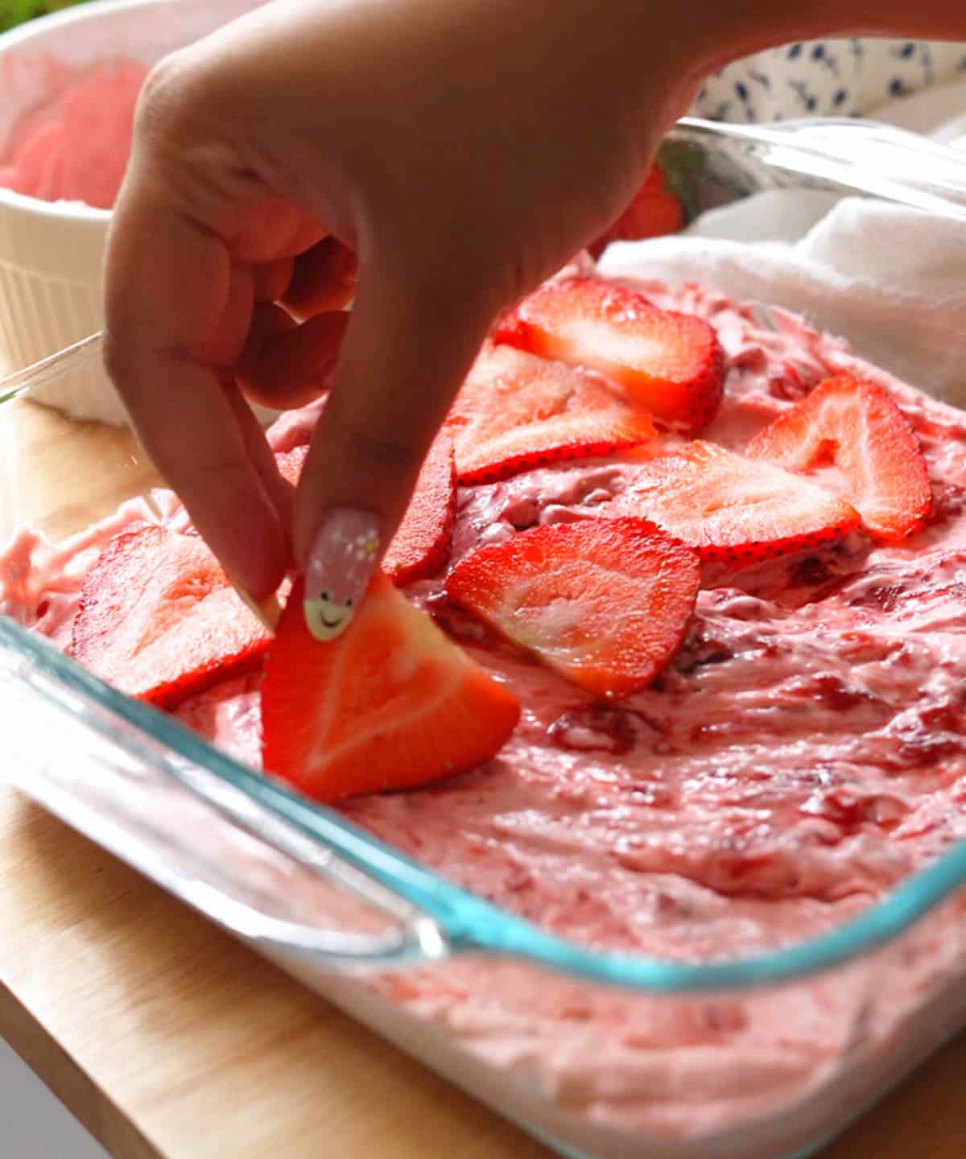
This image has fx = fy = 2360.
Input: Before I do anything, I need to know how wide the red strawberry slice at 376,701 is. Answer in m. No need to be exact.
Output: 0.03 m
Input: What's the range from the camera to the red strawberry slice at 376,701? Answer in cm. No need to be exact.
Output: 35 cm
